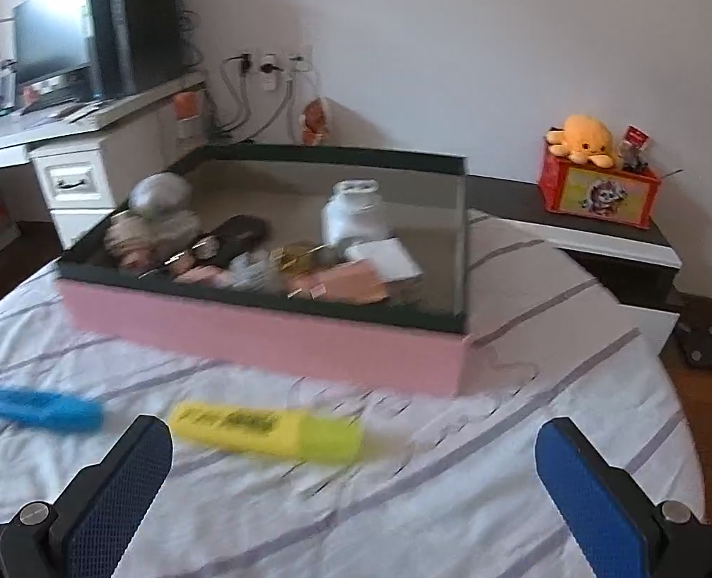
| the surface at 547,162 range from camera | 45 inches. |
| measured depth of the surface at 318,470 | 8 inches. |
| farther one between the surface at 376,15 and the surface at 230,345 | The surface at 376,15. |
| real distance the surface at 547,162 to the surface at 371,511 | 48 inches. |
| Euclidean distance the surface at 318,470 to the surface at 230,345 | 4 inches. |
| Euclidean distance the surface at 107,205 to the surface at 330,564 | 44 inches. |
